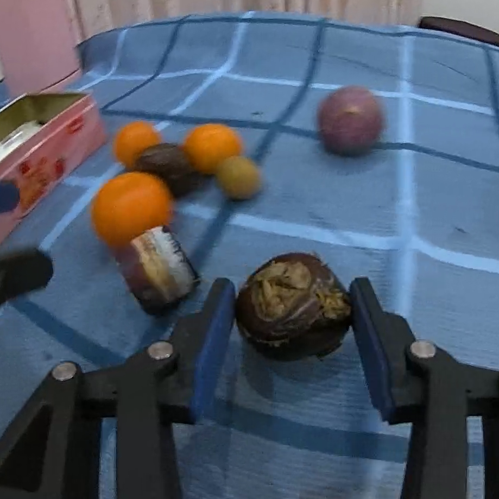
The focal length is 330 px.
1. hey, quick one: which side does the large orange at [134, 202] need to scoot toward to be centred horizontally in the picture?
Right
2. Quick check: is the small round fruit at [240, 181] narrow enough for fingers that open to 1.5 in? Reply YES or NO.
YES
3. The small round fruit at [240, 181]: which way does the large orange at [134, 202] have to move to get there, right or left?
Right
